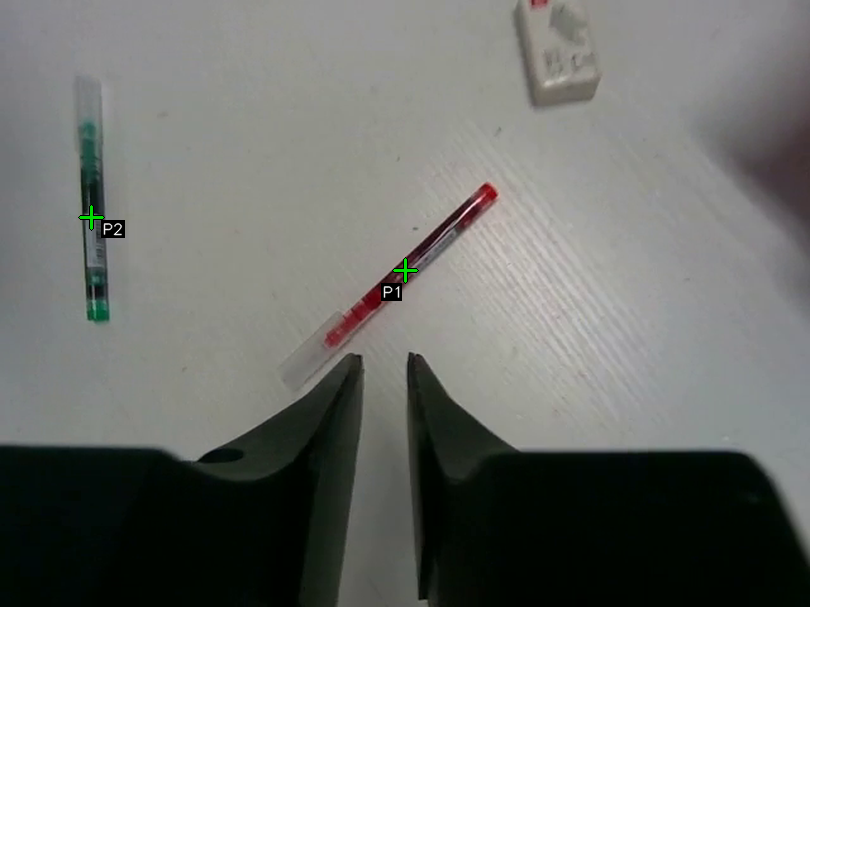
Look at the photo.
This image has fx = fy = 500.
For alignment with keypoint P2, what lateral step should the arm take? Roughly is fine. 7 inches to the left.
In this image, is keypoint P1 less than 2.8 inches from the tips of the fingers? No.
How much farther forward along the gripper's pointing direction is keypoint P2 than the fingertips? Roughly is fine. ~5 inches.
